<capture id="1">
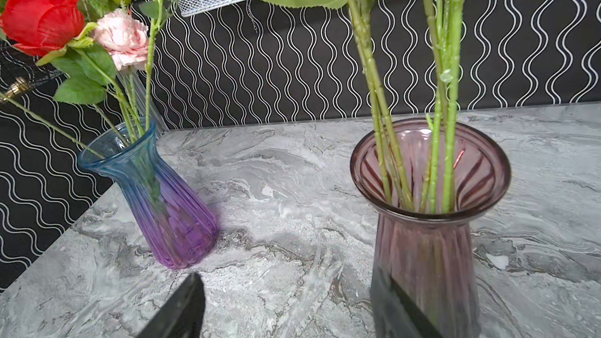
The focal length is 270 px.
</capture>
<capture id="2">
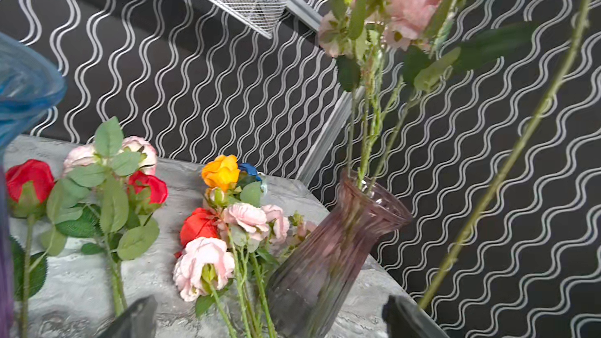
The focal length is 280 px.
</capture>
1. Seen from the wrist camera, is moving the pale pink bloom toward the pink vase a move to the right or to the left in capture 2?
right
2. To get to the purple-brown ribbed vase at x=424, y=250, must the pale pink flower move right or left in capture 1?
right
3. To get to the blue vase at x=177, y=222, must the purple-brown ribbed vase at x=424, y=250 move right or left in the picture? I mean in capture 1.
left
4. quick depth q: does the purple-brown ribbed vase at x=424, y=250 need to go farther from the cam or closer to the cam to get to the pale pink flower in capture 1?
farther
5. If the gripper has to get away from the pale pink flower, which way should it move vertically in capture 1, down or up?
down
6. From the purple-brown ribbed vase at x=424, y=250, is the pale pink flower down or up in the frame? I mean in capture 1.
up
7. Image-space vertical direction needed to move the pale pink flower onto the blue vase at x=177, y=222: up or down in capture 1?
down
